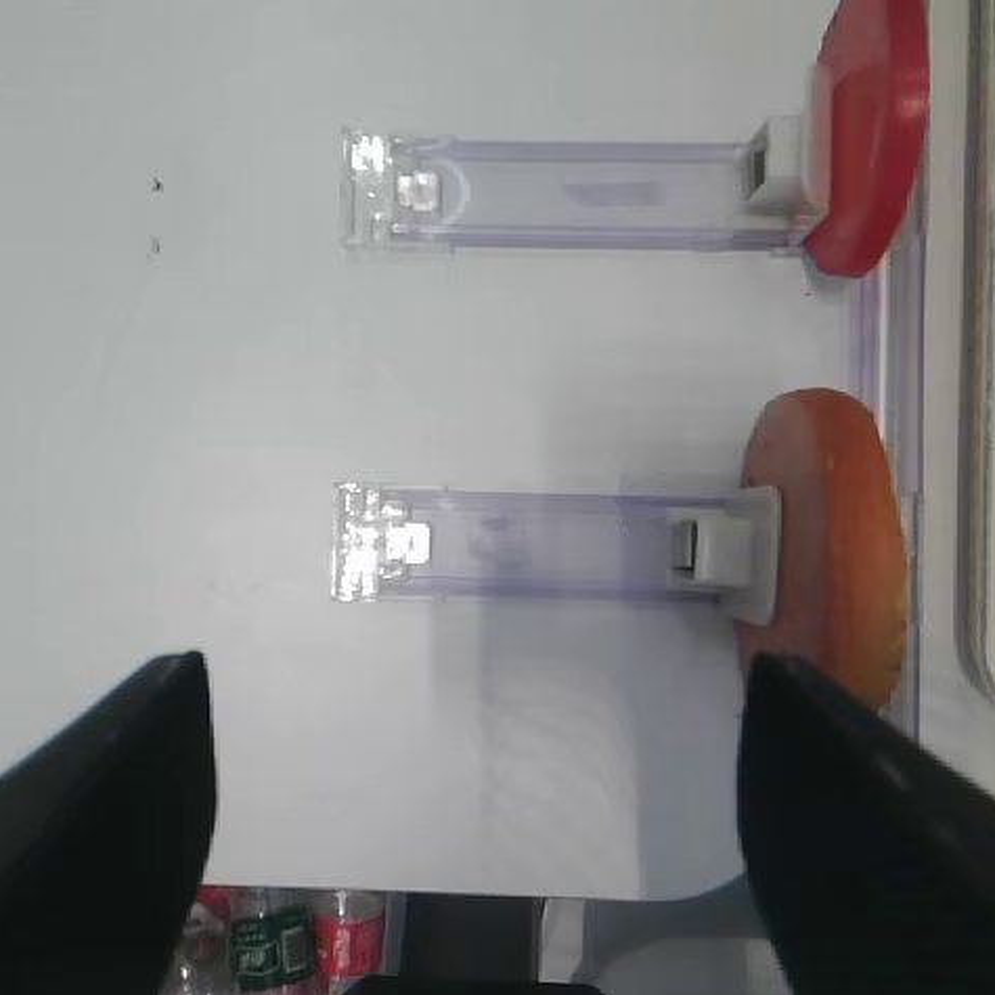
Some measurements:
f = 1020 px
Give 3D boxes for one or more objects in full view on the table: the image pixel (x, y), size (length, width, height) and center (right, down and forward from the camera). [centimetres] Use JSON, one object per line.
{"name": "clear plastic rail", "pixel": [390, 541], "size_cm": [12.8, 3.7, 5.2], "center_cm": [1.2, 1.5, 30.9]}

